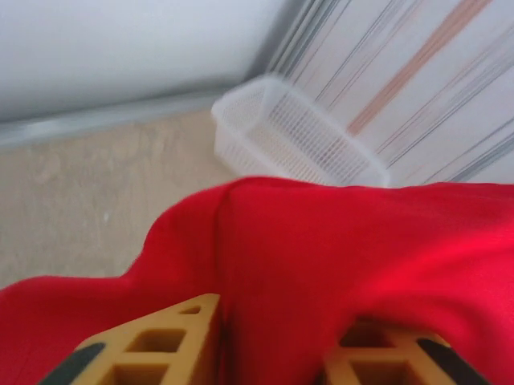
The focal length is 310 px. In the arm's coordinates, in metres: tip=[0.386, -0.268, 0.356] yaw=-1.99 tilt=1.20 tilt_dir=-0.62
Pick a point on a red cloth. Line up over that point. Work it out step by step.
Red cloth: at (321, 257)
Going straight down, the gripper lands at: (256, 304)
Error right in the picture ≈ 0.004 m
Error up in the picture ≈ 0.003 m
Picture right, in the arm's axes = (cos(yaw), sin(yaw)) = (cos(-1.99), sin(-1.99)) = (-0.407, -0.913)
Picture up, in the arm's axes = (-sin(yaw), cos(yaw)) = (0.913, -0.407)
Move = error right × picture right + error up × picture up = 0.004 × (-0.407, -0.913) + 0.003 × (0.913, -0.407) = (0.001, -0.005) m
Goal = tip + move = (0.386, -0.268) + (0.001, -0.005) = (0.387, -0.273) m
Length of the move = √(0.001² + (-0.005)²) = 0.005 m
Lined up before the move (within 0.02 m)? 0.005 < 0.02, so yes
